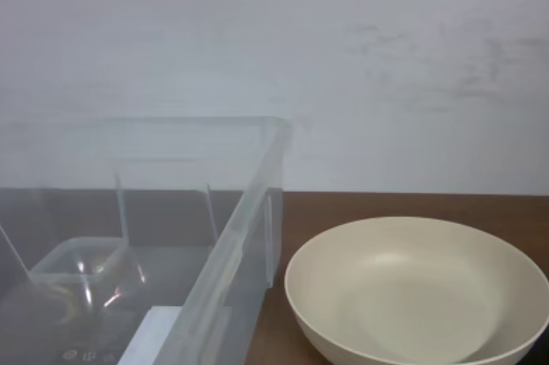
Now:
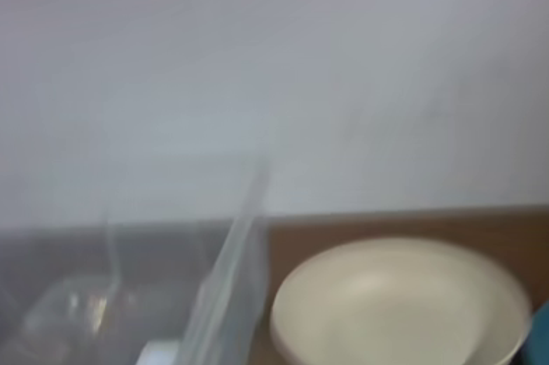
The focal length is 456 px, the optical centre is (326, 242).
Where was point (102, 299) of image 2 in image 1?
[109, 261]
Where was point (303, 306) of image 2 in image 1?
[315, 279]
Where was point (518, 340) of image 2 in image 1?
[542, 324]
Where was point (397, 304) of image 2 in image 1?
[412, 283]
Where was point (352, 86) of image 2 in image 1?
[378, 57]
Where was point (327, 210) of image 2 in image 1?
[343, 187]
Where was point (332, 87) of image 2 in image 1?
[357, 58]
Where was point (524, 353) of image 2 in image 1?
[547, 339]
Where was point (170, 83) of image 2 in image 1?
[190, 44]
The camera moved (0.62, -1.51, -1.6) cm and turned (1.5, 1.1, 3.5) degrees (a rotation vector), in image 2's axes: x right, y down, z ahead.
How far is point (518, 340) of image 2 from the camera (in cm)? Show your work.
Same point in image 1: (542, 324)
Lens distortion: small
Corrected for the turn = (542, 324) rotated by (-1.5, -1.1, -3.5) degrees = (537, 323)
Shift in x = 537 - 518 = 19 px
Pixels from centre = 537 - 326 = 211 px
Depth = (focal length × move right - pixels from centre × move ahead) / shift = (456 × 0.62 - 211 × (-1.6)) / 19 = (282.72 - (-337.6)) / 19 = 620.32 / 19 = 32.6 cm
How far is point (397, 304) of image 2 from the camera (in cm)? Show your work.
Same point in image 1: (412, 283)
Lens distortion: small
Corrected for the turn = (412, 283) rotated by (-1.5, -1.1, -3.5) degrees = (406, 290)
Shift in y = 290 - 304 = -14 px
Pixels from centre = 290 - 242 = 48 px
Depth = (focal length × move down - pixels from centre × move ahead) / shift = (456 × (-1.51) - 48 × (-1.6)) / (-14) = (-688.56 - (-76.8)) / (-14) = -611.76 / (-14) = 43.7 cm
